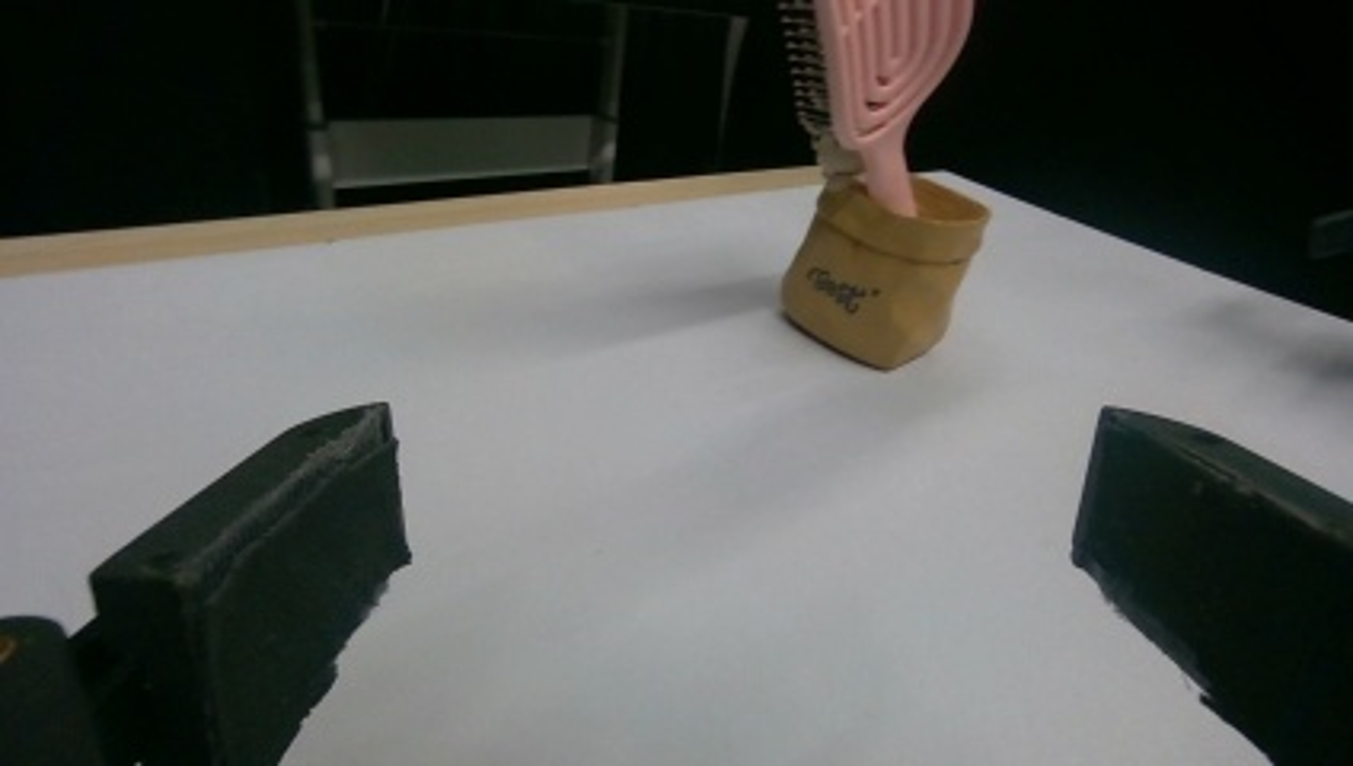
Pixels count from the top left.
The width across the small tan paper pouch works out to 7.5cm.
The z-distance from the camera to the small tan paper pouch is 31.5cm.
